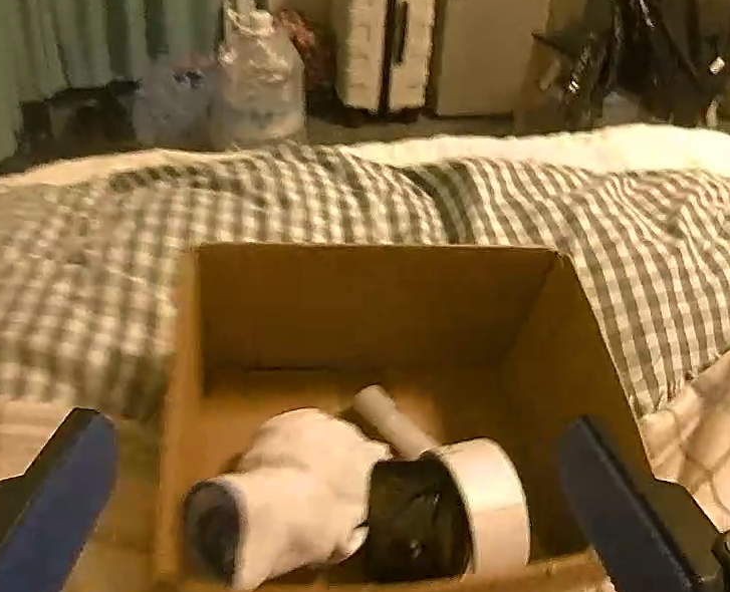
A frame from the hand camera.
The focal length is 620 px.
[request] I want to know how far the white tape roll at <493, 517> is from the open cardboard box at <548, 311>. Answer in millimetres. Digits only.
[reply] 149
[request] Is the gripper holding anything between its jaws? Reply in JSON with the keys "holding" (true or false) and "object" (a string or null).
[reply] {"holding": false, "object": null}
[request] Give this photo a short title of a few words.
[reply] Open box on a bed
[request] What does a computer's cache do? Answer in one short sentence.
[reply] A cache keeps frequently used data close at hand so it can be accessed faster.
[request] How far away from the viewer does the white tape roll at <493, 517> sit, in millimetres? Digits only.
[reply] 267
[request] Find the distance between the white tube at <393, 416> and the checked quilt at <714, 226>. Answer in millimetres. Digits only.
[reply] 346
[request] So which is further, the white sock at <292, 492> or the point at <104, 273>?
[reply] point at <104, 273>
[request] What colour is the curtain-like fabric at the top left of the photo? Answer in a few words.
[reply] Dull green
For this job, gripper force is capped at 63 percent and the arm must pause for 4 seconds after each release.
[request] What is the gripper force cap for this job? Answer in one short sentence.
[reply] The gripper force is capped at 63 percent.
